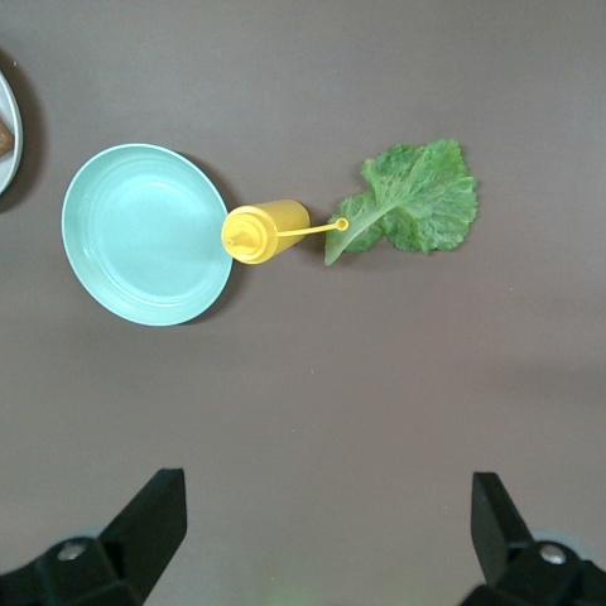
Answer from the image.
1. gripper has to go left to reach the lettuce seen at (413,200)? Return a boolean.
False
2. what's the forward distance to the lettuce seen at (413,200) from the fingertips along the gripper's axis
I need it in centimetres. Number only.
35
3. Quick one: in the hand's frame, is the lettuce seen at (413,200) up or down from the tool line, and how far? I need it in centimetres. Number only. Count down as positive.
-13
